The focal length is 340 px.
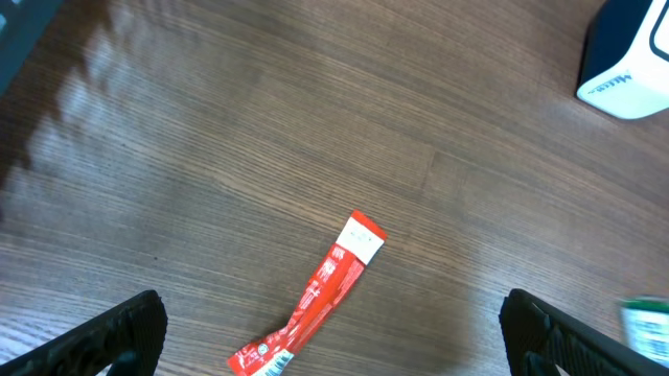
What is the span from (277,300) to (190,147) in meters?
0.13

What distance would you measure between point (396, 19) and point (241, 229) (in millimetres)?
232

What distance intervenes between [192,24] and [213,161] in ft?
0.36

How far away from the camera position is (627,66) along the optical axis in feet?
1.00

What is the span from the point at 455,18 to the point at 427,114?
106mm

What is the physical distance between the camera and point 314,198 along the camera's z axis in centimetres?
27.0

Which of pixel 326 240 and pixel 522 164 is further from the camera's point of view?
pixel 522 164

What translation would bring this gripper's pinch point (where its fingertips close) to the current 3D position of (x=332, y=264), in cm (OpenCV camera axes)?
(0.0, 2.4, 16.5)

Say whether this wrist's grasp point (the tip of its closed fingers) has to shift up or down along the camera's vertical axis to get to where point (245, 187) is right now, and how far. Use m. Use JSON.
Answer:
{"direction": "up", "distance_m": 0.035}

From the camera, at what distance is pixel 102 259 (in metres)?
0.23

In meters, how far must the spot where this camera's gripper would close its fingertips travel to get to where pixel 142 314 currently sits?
0.05

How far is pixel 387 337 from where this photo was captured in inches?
10.77

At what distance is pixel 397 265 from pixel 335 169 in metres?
0.10

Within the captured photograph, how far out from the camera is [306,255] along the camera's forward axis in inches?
10.39

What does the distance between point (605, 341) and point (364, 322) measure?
22.0 cm

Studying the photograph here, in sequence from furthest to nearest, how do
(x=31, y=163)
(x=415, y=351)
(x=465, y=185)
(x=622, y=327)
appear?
(x=622, y=327)
(x=465, y=185)
(x=415, y=351)
(x=31, y=163)

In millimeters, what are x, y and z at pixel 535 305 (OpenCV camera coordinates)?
(48, 28, 81)

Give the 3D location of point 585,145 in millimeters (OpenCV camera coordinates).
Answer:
(264, -46, 353)

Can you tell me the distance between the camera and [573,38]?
366 mm

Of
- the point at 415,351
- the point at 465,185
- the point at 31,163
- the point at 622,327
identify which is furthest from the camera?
the point at 622,327

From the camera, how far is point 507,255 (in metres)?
0.31

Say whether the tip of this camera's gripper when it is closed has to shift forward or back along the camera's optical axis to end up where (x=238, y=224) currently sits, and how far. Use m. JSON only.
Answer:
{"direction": "forward", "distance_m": 0.158}

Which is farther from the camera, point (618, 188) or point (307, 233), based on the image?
point (618, 188)

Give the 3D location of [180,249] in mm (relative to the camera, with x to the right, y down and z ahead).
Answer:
(-110, 43, 241)

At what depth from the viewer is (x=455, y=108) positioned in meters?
0.32

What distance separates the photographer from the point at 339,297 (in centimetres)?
25.6
